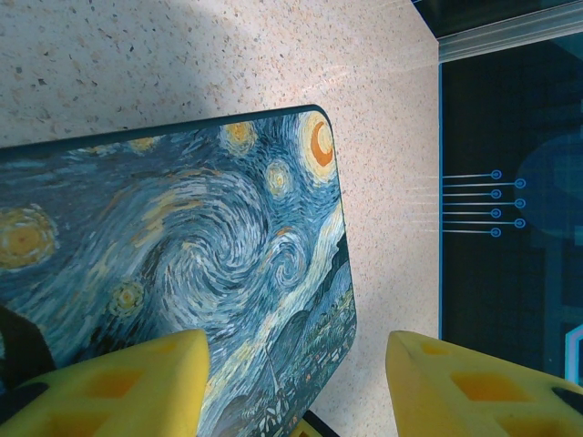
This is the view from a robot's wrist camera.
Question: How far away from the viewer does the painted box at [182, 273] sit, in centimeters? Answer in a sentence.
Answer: That's 10.1 centimeters.

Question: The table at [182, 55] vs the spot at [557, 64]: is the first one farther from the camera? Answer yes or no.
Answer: no

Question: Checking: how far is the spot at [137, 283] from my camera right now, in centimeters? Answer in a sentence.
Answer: It's roughly 8.9 centimeters from the lens.

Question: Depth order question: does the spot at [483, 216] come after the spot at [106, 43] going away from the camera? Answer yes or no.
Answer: yes

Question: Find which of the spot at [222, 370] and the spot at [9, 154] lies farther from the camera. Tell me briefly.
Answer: Farther: the spot at [222, 370]

